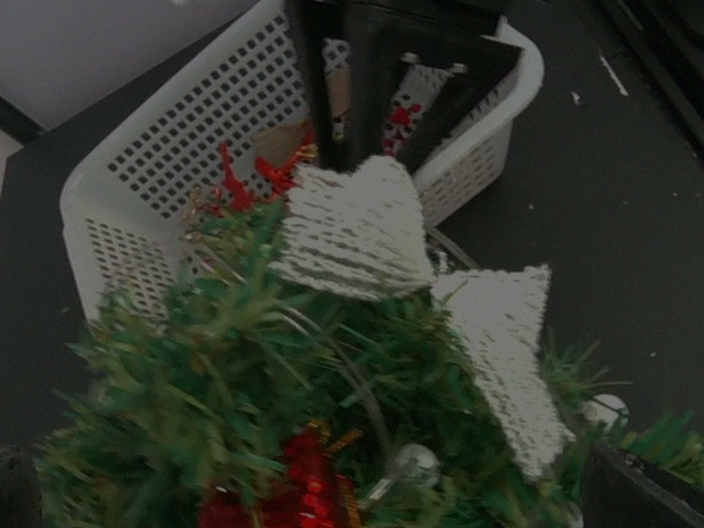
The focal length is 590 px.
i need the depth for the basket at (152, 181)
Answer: 54.0 centimeters.
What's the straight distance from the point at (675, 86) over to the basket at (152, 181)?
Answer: 43.4 centimeters.
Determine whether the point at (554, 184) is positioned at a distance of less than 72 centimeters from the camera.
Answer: Yes.
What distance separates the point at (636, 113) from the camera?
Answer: 43.3 centimeters.
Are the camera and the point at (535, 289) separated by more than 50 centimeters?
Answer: No.
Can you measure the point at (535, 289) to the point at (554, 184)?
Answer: 26.5 centimeters.
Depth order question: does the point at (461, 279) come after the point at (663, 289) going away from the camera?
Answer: No.
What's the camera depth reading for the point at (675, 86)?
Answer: 43.4 centimeters.
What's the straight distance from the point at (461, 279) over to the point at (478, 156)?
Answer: 22.5 centimeters.
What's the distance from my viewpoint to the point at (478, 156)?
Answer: 39.5 centimeters.
